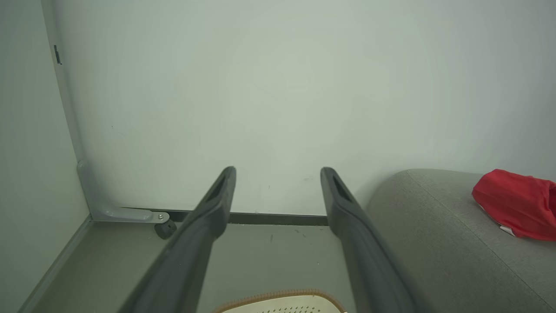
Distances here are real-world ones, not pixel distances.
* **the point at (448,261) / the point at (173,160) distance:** 736 mm
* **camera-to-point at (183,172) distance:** 614 mm
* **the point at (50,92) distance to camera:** 403 mm
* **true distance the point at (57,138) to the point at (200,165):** 319 mm
